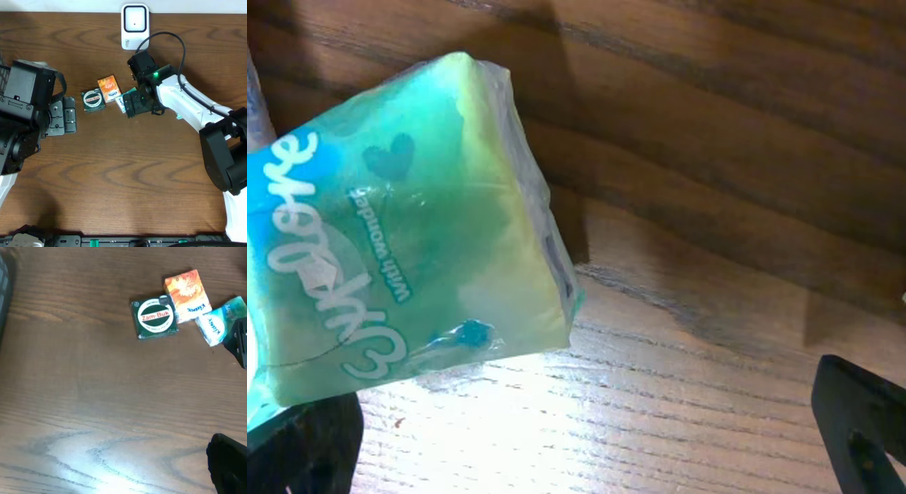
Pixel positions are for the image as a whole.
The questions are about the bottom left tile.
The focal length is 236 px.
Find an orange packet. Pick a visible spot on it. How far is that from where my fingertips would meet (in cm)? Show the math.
Where the fingertips would meet: at (90, 447), depth ≈ 9.5 cm
Orange packet: at (186, 294), depth ≈ 36.9 cm
Forward = object depth - fingertip depth = 36.9 - 9.5 = 27.4 cm
Right of the fingertips ≈ 14.9 cm
Down from the fingertips ≈ -14.4 cm
Distance = √(forward² + right² + down²) = √(27.4² + 14.9² + (-14.4)²) = 34.4 cm
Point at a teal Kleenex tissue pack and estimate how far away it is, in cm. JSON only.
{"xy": [218, 320], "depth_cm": 35.6}
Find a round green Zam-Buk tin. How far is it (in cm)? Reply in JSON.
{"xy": [156, 318], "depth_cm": 37.1}
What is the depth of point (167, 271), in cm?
40.5
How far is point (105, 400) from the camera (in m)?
0.385
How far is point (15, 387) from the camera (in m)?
0.397
